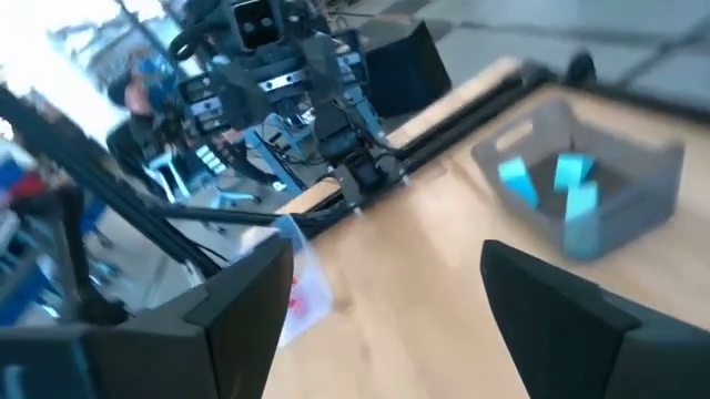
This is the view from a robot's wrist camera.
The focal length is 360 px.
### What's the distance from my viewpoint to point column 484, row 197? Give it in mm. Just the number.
526

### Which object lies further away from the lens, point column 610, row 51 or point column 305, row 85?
point column 610, row 51

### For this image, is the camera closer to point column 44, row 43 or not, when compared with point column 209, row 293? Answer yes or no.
no

